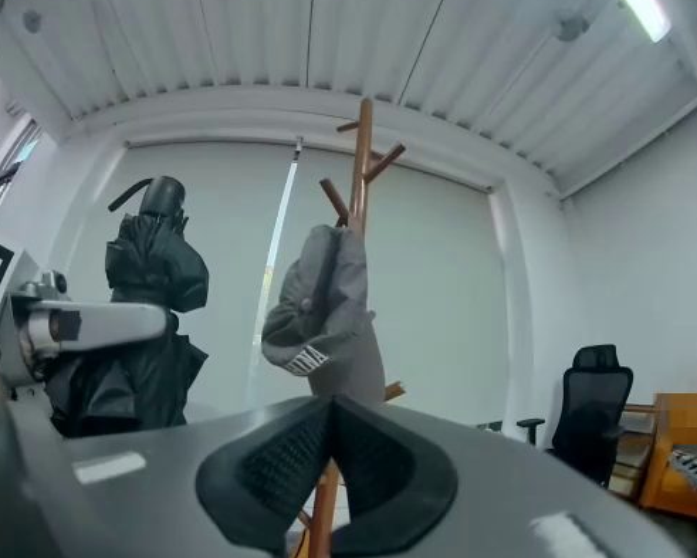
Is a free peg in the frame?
Yes
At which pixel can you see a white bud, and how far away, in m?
Not found
